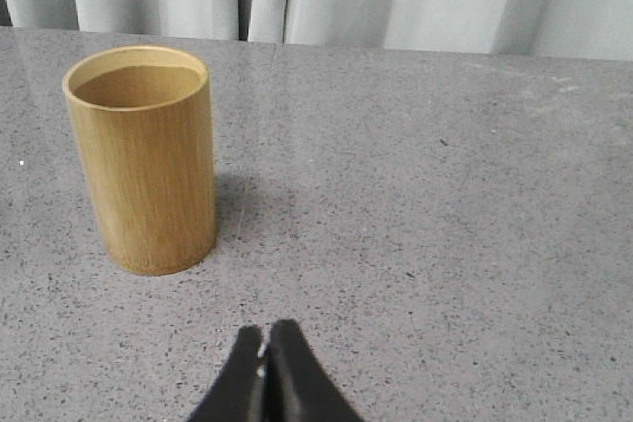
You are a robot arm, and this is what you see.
Prompt: What distance is the cup at pixel [137, 98] from the camera at?
Response: roughly 379 mm

Prompt: Roughly how long would you say the cup at pixel [137, 98] is?
Response: roughly 147 mm

Prompt: Please check if the cup at pixel [137, 98]'s width goes beyond 180 mm. (Y/N)
Response: N

